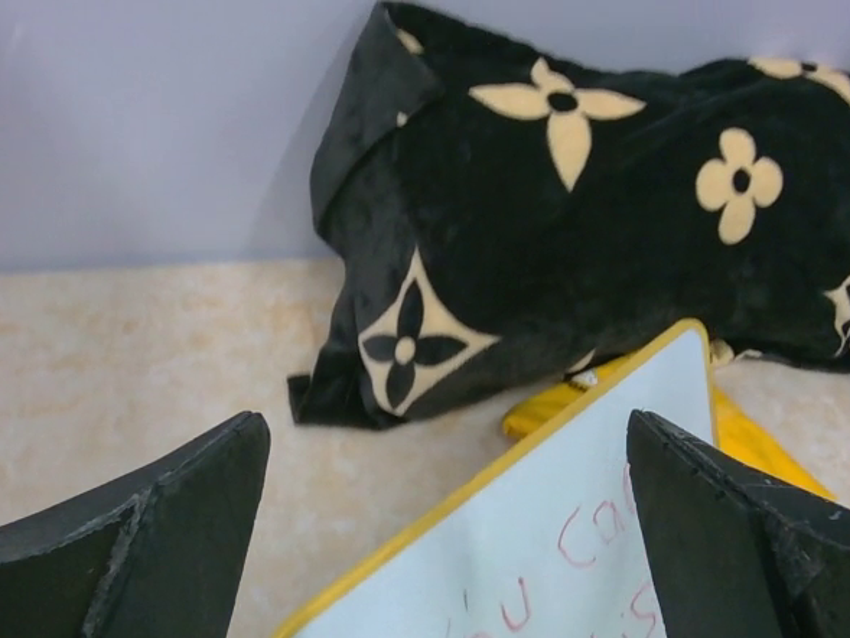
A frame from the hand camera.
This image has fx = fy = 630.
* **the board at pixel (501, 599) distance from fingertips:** 0.22m
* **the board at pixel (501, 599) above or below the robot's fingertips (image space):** below
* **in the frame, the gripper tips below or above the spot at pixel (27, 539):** above
